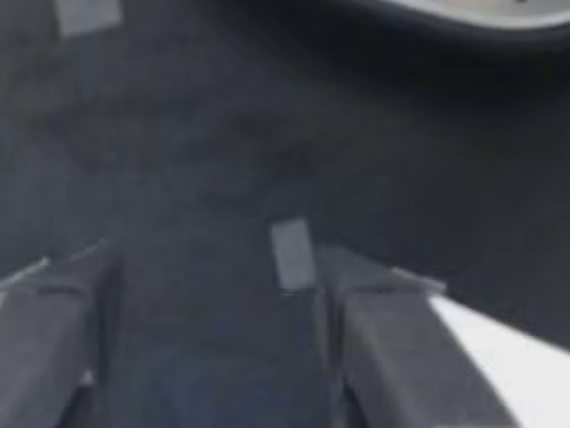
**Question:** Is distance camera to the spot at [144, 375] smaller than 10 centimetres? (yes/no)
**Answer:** no

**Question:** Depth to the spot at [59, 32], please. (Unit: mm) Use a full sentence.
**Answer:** The spot at [59, 32] is at a depth of 335 millimetres.

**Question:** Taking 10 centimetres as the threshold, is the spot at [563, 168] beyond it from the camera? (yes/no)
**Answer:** yes

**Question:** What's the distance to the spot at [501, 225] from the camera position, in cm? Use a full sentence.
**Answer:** In this image, the depth of the spot at [501, 225] is roughly 30.9 centimetres.

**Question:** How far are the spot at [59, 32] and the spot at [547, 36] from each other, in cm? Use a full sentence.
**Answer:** The distance separating the spot at [59, 32] and the spot at [547, 36] is roughly 14.0 centimetres.

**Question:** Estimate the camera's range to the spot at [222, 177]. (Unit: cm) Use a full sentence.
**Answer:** The z-distance from the camera to the spot at [222, 177] is 31.9 centimetres.

